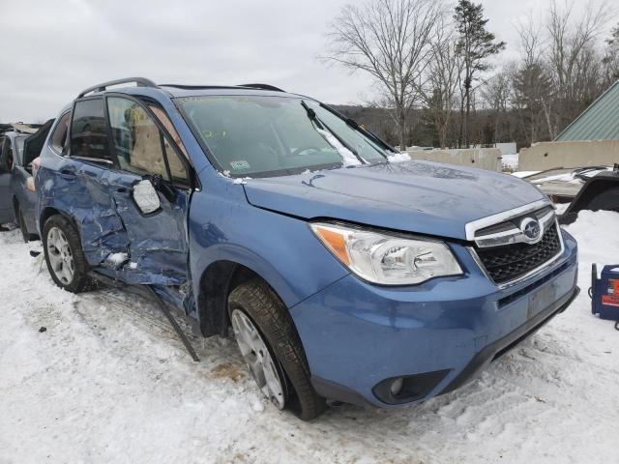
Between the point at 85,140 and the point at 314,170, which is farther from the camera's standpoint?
the point at 85,140

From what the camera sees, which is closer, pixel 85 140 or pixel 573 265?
pixel 573 265

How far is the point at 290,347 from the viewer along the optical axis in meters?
2.19

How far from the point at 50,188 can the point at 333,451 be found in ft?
11.6

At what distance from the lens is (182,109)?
115 inches

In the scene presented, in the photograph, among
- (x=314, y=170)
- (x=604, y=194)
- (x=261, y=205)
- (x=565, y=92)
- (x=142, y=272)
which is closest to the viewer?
(x=261, y=205)

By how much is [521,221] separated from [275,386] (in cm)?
148

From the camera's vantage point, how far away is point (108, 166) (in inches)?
137

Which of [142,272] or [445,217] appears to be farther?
[142,272]

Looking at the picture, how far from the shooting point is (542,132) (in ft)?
143

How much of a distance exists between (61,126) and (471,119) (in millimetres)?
42241

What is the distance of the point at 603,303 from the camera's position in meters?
3.45

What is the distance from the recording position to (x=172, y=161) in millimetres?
2822

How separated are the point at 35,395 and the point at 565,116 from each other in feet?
136

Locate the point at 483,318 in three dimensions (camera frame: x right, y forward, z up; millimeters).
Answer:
(708, 1894, -353)

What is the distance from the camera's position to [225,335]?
287cm

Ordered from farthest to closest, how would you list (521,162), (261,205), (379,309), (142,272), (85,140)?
1. (521,162)
2. (85,140)
3. (142,272)
4. (261,205)
5. (379,309)

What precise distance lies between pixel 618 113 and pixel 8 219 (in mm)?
15469

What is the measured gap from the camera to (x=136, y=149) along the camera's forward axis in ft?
10.6

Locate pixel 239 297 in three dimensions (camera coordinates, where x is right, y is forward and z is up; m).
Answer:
(-0.36, 2.41, -0.34)

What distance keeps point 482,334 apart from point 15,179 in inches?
263

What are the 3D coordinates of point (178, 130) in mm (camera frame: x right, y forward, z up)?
(-788, 2789, 613)

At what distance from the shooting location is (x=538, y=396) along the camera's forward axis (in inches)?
100
